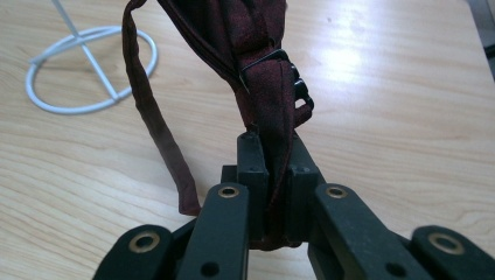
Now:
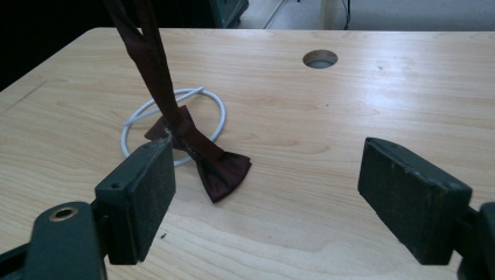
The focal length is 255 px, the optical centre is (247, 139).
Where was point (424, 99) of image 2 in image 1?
[366, 54]
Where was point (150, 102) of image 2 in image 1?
[68, 38]
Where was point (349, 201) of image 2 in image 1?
hidden
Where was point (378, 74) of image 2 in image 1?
[326, 25]
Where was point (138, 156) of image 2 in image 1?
on the gripper
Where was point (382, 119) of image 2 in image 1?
[323, 71]
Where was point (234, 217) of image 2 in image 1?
[154, 167]
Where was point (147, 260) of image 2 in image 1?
[47, 214]
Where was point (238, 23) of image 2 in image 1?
out of view
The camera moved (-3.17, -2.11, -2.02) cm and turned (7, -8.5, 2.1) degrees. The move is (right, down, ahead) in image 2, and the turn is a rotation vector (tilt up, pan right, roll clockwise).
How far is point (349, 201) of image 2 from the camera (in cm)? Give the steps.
In image 1: hidden, so can't triangulate
Depth by eye ≈ 22.4 cm
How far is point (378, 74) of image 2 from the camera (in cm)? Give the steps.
In image 1: (326, 25)
Lens distortion: small
Without the rotation = (326, 25) rotated by (-7, 8.5, -2.1) degrees = (361, 52)
Shift in y = 52 - 74 = -22 px
Pixels from centre = 52 - 139 = -87 px
Depth = (focal length * move down - pixels from centre * move ahead) / shift = (255 * (-2.11) - (-87) * (-2.02)) / (-22) = (-538.05 - 175.74) / (-22) = -713.79 / (-22) = 32.4 cm
